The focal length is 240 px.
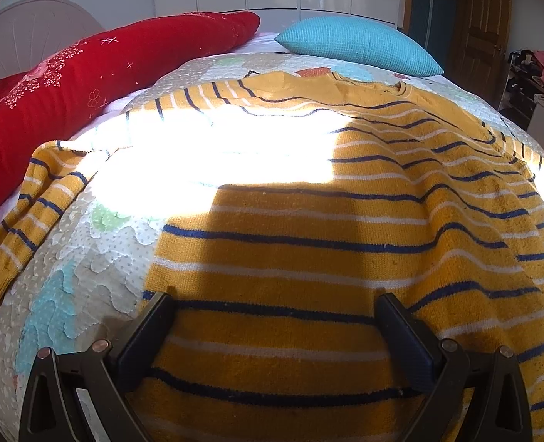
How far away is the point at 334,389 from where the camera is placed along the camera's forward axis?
73 millimetres

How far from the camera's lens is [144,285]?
10.8cm

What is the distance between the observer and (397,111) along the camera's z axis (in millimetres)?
230

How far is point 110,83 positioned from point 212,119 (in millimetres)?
277

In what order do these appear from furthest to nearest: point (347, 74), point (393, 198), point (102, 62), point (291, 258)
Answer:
point (347, 74) → point (102, 62) → point (393, 198) → point (291, 258)

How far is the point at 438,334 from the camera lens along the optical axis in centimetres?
6.7

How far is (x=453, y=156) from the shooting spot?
0.174m

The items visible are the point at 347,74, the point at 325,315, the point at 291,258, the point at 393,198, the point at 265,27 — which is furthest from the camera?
the point at 265,27

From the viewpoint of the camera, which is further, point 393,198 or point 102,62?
point 102,62

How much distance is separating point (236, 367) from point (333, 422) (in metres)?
0.045

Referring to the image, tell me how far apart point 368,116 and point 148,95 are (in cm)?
32.9

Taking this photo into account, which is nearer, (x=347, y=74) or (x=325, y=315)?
(x=325, y=315)

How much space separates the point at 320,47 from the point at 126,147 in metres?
0.487

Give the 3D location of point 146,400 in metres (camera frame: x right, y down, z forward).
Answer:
(-0.051, 0.073, 0.065)

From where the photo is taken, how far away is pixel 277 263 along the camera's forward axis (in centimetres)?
11.5

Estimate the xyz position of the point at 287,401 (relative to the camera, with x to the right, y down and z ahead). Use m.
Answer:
(0.006, 0.068, 0.070)

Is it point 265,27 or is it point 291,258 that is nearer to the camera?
point 291,258

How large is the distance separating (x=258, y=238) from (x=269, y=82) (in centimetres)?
28.5

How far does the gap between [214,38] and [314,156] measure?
641 millimetres

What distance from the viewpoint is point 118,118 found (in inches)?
8.63

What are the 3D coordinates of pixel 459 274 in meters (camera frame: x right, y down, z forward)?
(0.083, 0.023, 0.079)

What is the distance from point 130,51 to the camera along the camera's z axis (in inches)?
11.92

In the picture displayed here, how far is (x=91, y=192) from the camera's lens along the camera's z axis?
16.6 centimetres
